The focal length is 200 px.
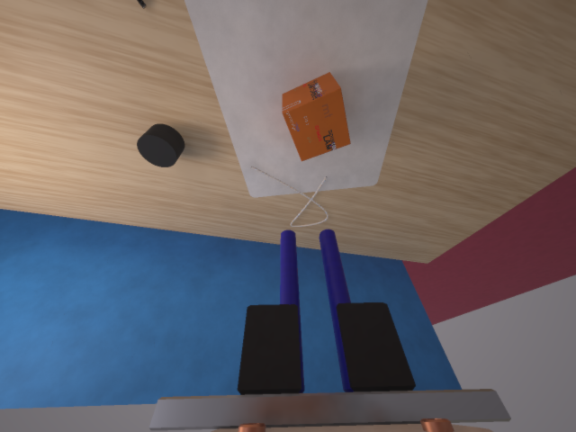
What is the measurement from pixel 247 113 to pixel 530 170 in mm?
611

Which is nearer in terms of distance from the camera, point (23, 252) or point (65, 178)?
point (65, 178)

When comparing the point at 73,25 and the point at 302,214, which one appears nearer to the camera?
the point at 73,25

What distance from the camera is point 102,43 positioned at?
0.264 metres

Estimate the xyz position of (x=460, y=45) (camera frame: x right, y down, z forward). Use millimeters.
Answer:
(239, -237, 274)

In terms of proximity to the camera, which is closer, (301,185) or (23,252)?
(301,185)

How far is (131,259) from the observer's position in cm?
58.3

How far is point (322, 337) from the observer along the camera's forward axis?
22.55 inches

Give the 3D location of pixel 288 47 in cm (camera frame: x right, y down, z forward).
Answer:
(0.1, -23.1, 27.1)

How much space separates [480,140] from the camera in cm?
37.8

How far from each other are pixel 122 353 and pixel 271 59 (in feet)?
2.156

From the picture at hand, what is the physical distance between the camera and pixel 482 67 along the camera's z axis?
293 millimetres

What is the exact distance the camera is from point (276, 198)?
47.5 cm

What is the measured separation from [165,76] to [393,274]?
0.909 meters

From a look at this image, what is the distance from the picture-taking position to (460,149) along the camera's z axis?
15.41 inches

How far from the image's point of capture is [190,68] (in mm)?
286

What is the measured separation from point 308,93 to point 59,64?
0.353 metres

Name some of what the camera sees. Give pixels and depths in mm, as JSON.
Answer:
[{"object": "box", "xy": [316, 117], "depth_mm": 261}, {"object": "cylinder", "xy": [161, 145], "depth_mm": 325}]
